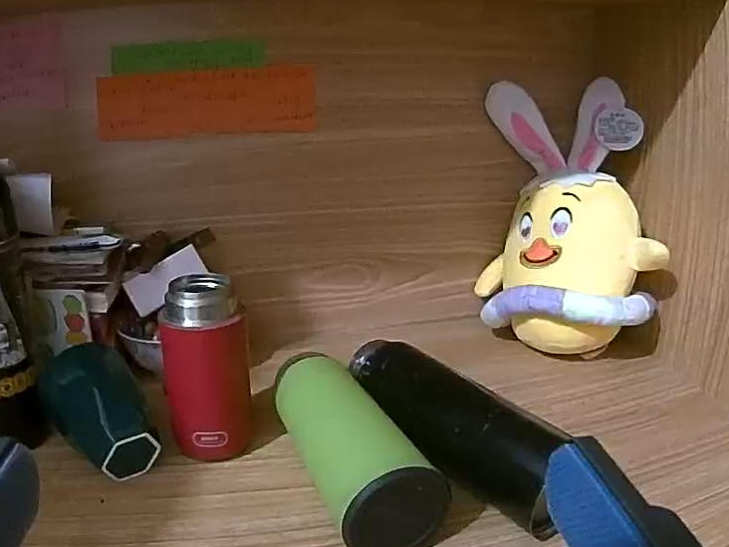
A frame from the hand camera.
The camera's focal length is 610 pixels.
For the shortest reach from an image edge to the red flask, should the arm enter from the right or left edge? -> left
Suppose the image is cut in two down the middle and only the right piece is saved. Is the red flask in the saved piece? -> no
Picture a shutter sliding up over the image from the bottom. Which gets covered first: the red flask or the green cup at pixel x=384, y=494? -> the green cup
